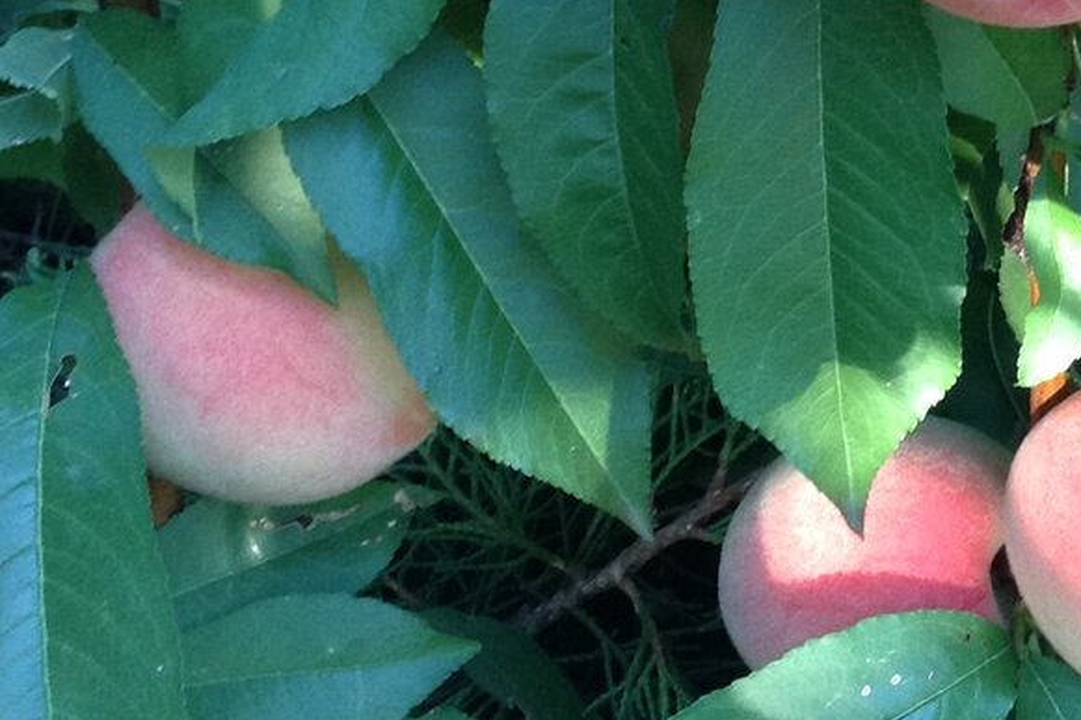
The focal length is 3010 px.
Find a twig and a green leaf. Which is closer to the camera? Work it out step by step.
Twig: at (639, 553), depth ≈ 61.9 cm
Green leaf: at (38, 626), depth ≈ 48.3 cm
Comparison: 48.3 < 61.9
Closer to the camera: green leaf
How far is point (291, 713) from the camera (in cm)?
54.0
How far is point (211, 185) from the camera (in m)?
0.505
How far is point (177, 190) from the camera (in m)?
0.493
